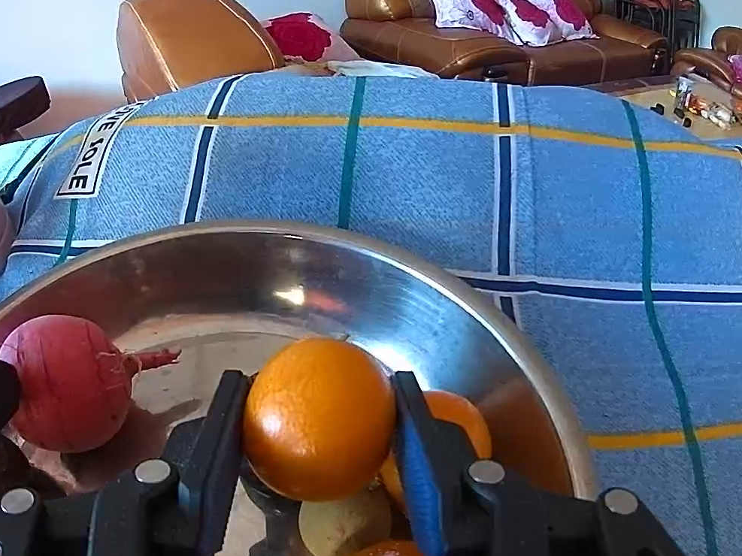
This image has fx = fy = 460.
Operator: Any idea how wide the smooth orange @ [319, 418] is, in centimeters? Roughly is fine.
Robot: 3 centimeters
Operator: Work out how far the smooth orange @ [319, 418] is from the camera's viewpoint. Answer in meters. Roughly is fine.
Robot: 0.09 meters
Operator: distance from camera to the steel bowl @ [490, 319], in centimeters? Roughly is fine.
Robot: 14 centimeters
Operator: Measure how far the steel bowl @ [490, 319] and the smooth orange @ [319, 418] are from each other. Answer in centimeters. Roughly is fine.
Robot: 8 centimeters
